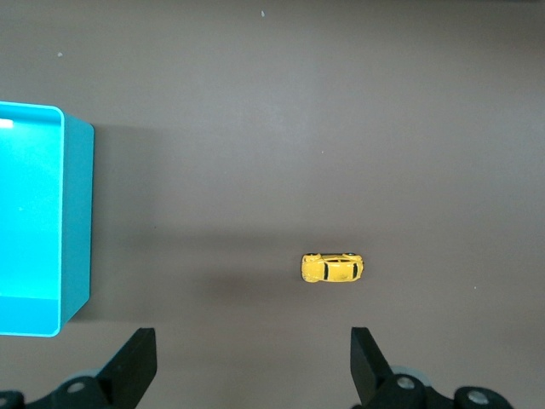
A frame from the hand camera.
Please tell me the depth of the teal bin as seen from the camera.
(a) 20.8 inches
(b) 11.7 inches
a
For the car, is its width over 0.94 inches?
(a) Yes
(b) No
a
What's the physical length of the car?
(a) 2.5 inches
(b) 4.2 inches
b
how far away is the car seen at column 332, row 267 from the teal bin seen at column 46, row 145
(a) 69.0 inches
(b) 19.9 inches
(c) 128.4 inches
(d) 37.1 inches
b
